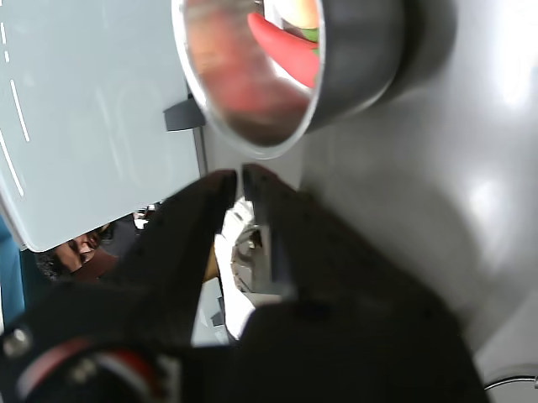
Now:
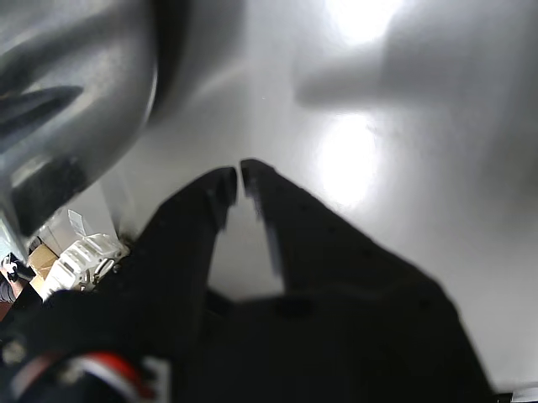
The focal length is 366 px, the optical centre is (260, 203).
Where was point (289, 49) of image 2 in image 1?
[473, 69]
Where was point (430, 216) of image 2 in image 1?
[534, 180]
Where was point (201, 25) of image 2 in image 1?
[426, 45]
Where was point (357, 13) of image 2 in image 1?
[507, 56]
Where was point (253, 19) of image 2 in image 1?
[456, 49]
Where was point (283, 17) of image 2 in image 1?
[472, 51]
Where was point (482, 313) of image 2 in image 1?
out of view
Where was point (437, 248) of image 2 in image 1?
[536, 205]
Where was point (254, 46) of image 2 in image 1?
[454, 64]
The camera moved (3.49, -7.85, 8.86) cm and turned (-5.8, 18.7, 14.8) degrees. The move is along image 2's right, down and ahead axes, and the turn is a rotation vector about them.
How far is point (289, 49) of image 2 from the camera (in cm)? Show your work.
In image 1: (473, 69)
Lens distortion: too large to triangulate
Depth: about 12.2 cm
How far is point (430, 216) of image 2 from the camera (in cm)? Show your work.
In image 1: (534, 180)
Lens distortion: too large to triangulate
Depth: about 13.3 cm
